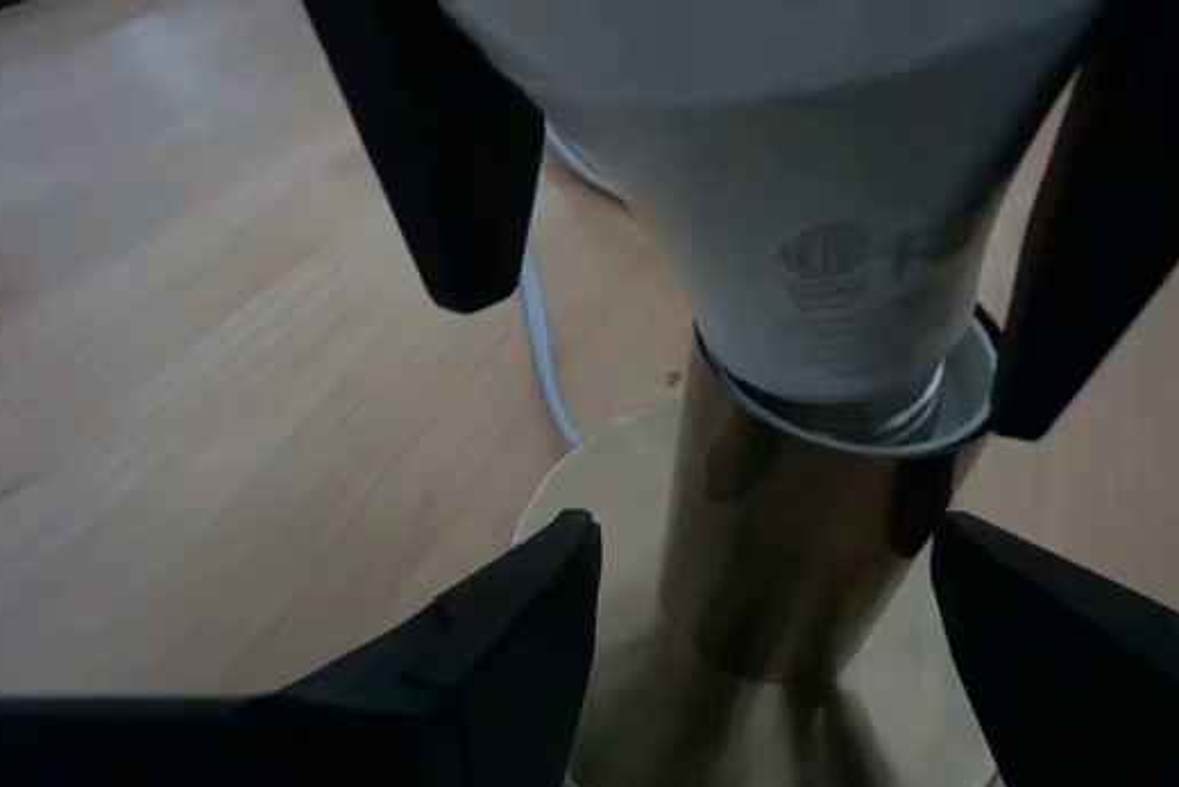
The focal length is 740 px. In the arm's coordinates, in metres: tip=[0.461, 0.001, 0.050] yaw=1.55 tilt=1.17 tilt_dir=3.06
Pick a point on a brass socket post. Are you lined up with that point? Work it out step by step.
Brass socket post: at (796, 545)
Spot straight below the gripper: (743, 608)
Offset right in the image ~ 0.001 m
Offset up in the image ~ -0.008 m, after correcting for the viewing angle (in raw pixels, the point is above the landing spot)
Image right, in the arm's axes = (cos(yaw), sin(yaw)) = (cos(1.55), sin(1.55)) = (0.021, 1.000)
Image up, in the arm's axes = (-sin(yaw), cos(yaw)) = (-1.000, 0.021)
Move = offset right * image right + offset up * image up = 0.001 * (0.021, 1.000) + (-0.008) * (-1.000, 0.021) = (0.008, 0.001) m
Goal = tip + move = (0.461, 0.001) + (0.008, 0.001) = (0.469, 0.002) m
Distance to move = sqrt(0.008**2 + 0.001**2) = 0.008 m
Lined up (within 0.02 m)? 0.008 < 0.02, so yes
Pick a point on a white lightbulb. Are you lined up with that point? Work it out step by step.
White lightbulb: at (806, 159)
Spot straight below the gripper: (743, 608)
Offset right in the image ~ -0.013 m, after correcting for the viewing angle (in raw pixels, the point is right of the landing spot)
Offset up in the image ~ -0.018 m, after correcting for the viewing angle (in raw pixels, the point is above the landing spot)
Image right, in the arm's axes = (cos(yaw), sin(yaw)) = (cos(1.55), sin(1.55)) = (0.021, 1.000)
Image up, in the arm's axes = (-sin(yaw), cos(yaw)) = (-1.000, 0.021)
Move = offset right * image right + offset up * image up = -0.013 * (0.021, 1.000) + (-0.018) * (-1.000, 0.021) = (0.018, -0.013) m
Goal = tip + move = (0.461, 0.001) + (0.018, -0.013) = (0.479, -0.012) m
Distance to move = sqrt(0.018**2 + (-0.013)**2) = 0.022 m
Lined up (within 0.02 m)? 0.022 >= 0.02, so no
